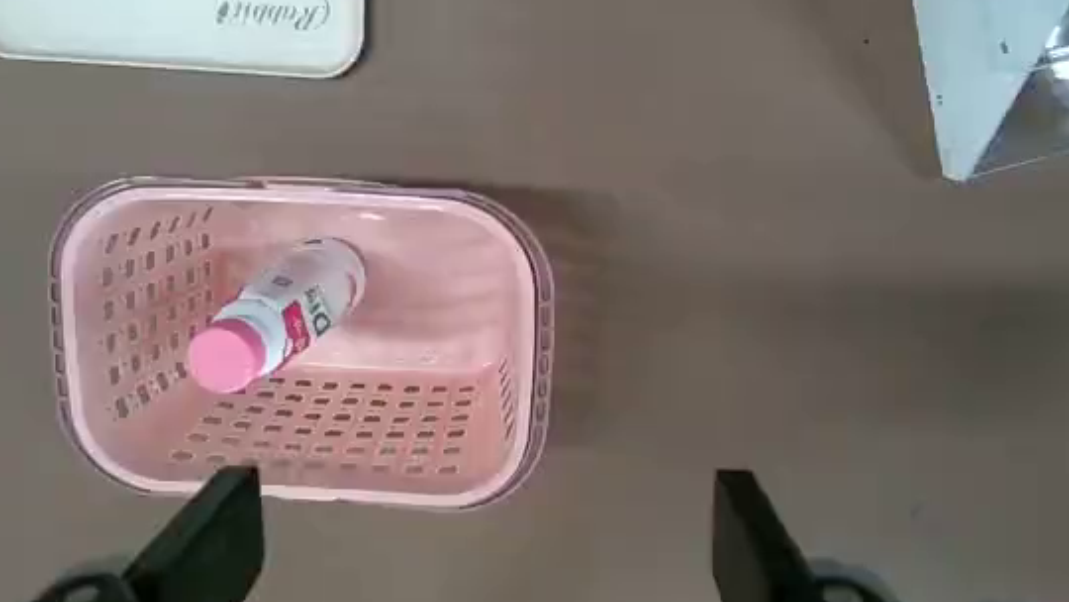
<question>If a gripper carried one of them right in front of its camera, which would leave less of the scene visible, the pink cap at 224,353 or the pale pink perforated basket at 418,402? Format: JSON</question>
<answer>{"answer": "the pale pink perforated basket"}</answer>
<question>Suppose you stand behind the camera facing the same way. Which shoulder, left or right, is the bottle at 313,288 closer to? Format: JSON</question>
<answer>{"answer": "left"}</answer>
